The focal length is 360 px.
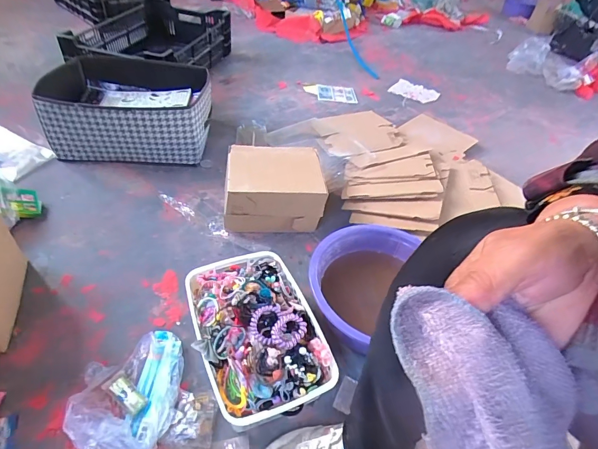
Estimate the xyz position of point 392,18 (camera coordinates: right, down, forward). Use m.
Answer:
(0.599, -1.317, 2.339)

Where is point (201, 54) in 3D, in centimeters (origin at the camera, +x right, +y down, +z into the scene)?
(-41.4, -72.3, 152.7)

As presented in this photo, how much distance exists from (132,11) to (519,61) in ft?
6.713

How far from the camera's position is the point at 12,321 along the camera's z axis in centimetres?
65.5

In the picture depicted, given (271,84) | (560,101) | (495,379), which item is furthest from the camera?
(560,101)

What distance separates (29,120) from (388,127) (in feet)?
3.756

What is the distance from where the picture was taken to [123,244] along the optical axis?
84.7 centimetres

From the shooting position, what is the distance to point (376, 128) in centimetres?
119.8

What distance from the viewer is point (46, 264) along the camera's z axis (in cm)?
78.4

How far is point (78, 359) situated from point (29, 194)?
50.7 centimetres

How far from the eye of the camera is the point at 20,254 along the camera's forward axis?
2.487 feet

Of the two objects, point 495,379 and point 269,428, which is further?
point 269,428

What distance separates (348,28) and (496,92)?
0.901m

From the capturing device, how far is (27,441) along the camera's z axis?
54.6 centimetres

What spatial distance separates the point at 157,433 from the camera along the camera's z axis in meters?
0.556

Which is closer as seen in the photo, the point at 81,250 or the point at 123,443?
the point at 123,443

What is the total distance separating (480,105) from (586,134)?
1.342 feet

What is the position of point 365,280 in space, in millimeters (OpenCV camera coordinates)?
(147, 125, 810)

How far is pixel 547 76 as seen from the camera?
75.02 inches

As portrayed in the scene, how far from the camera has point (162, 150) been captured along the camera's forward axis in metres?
1.056

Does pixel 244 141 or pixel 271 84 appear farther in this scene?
pixel 271 84

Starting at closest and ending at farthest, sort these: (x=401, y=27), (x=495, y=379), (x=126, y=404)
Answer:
1. (x=495, y=379)
2. (x=126, y=404)
3. (x=401, y=27)

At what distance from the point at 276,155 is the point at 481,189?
1.853 ft
